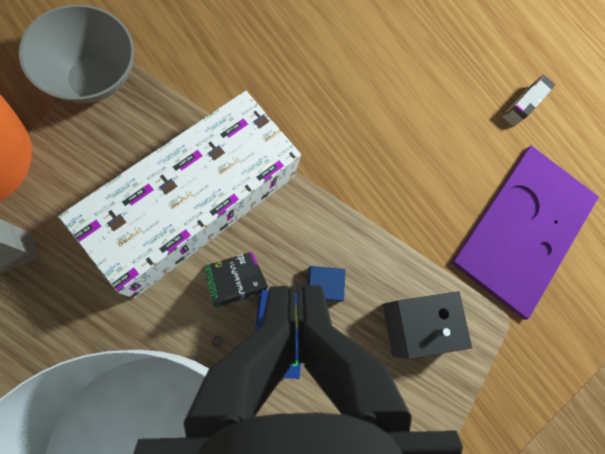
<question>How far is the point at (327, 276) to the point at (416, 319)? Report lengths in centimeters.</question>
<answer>9.3 cm</answer>
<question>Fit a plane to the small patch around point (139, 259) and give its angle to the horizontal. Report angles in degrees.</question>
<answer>0°</answer>
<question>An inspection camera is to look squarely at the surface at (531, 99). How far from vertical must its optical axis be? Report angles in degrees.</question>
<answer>0°</answer>
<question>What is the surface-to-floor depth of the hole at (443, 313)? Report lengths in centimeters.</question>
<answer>1.5 cm</answer>
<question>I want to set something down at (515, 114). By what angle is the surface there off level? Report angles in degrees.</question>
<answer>90°</answer>
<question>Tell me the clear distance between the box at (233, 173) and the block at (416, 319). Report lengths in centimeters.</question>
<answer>16.2 cm</answer>
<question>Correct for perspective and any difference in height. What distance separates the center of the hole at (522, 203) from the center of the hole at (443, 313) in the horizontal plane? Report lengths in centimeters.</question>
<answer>17.3 cm</answer>
